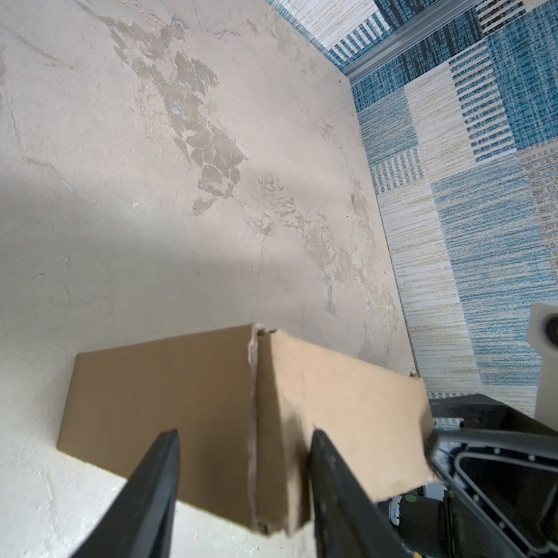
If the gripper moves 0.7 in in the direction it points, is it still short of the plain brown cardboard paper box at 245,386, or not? No.
